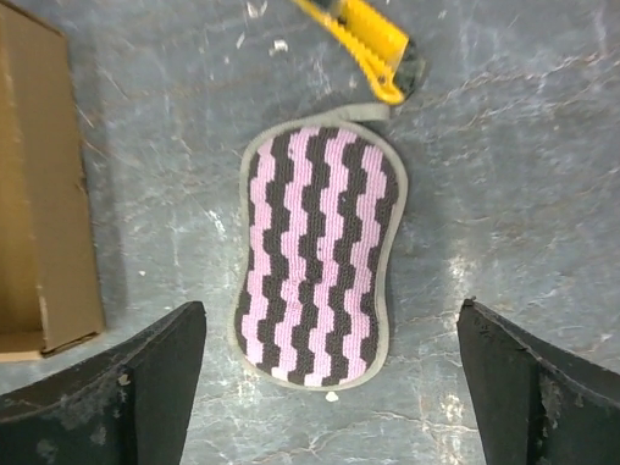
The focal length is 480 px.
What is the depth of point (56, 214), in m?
0.259
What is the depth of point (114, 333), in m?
0.295
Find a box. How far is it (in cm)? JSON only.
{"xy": [25, 286], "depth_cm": 29.8}
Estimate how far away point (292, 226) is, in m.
0.255
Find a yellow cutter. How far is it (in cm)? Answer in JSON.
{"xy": [382, 49], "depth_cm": 25.1}
